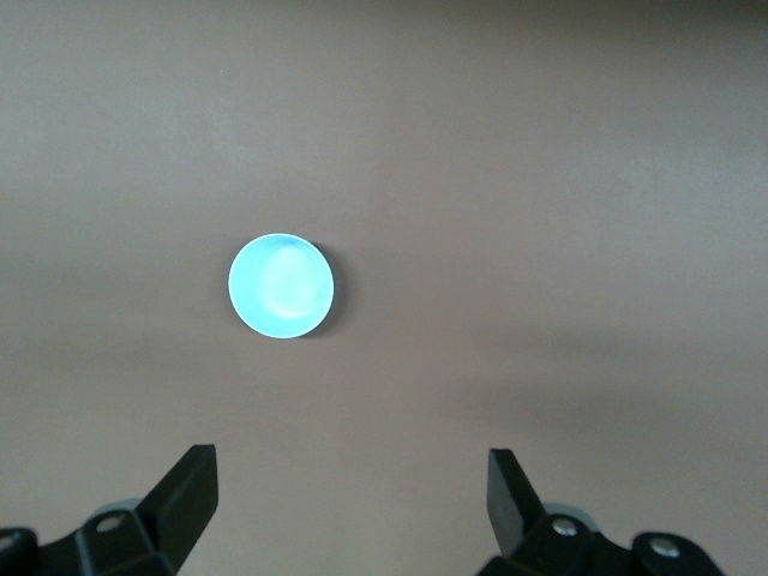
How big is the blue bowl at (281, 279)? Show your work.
Real size ≈ 12.2 cm
Opposite edges: (281, 233), (281, 337)
Apparent size = 337 − 233 = 104 px
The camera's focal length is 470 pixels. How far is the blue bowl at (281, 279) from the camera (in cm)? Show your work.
Distance from the camera = focal length × real size / apparent size = 470 × 12.2 / 104 = 55.1 cm
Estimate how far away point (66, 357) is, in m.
0.596
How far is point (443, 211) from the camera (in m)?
0.545
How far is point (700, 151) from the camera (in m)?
0.520
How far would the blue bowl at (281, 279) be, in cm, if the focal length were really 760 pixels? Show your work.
Distance from the camera = focal length × real size / apparent size = 760 × 12.2 / 104 = 89.2 cm
